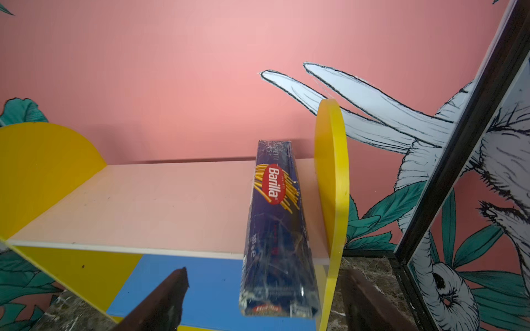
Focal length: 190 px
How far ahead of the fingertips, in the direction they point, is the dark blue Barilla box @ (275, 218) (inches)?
4.0 in.
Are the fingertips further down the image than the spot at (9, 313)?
No.
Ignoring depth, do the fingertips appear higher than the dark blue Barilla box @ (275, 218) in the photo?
No.
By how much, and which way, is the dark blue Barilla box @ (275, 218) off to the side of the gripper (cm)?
Right: 1.3 cm.
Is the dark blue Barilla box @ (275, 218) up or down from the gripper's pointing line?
Down.
